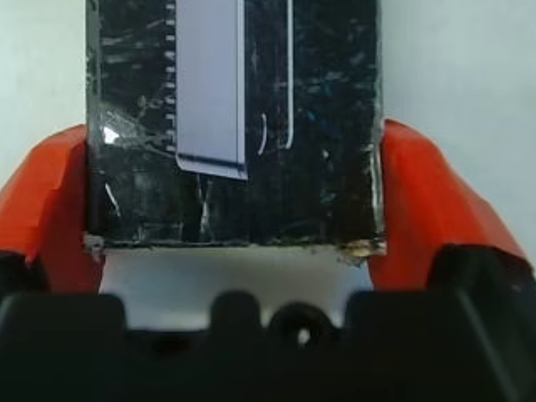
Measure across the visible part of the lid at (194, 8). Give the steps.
Actual span ~ 6.1 cm
Endpoints: (87, 9), (376, 7)
Span in pixels = sqrt((376 - 87)**2 + (9 - 7)**2) = 289 px
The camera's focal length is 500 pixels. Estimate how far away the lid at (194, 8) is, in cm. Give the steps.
Depth = focal length * actual span / span in pixels = 500 * 6.1 / 289 = 10.6 cm
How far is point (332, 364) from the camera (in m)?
0.054
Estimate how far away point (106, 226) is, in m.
0.103
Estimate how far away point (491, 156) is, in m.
0.150
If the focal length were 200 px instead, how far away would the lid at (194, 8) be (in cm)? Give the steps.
Depth = focal length * actual span / span in pixels = 200 * 6.1 / 289 = 4.2 cm
